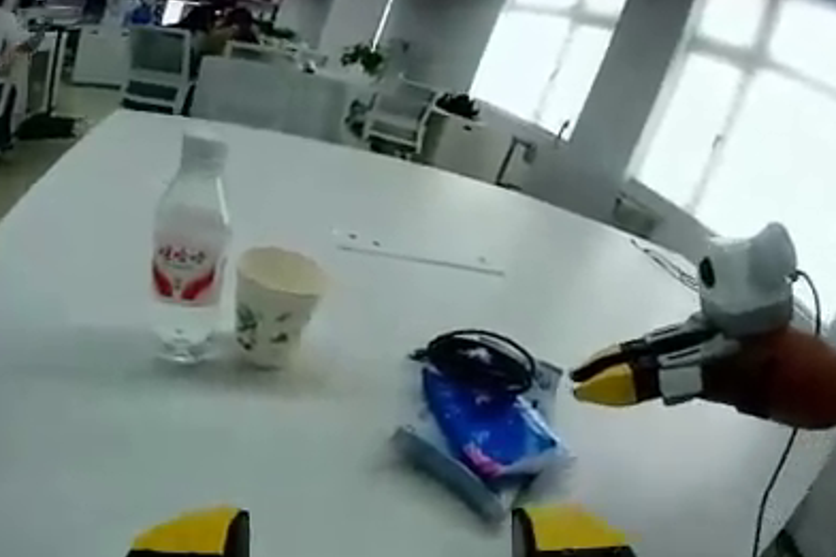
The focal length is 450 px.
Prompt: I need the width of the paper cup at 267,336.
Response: 5.9 centimetres

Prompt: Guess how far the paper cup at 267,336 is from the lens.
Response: 33.8 centimetres

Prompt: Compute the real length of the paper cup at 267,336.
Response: 9.3 centimetres

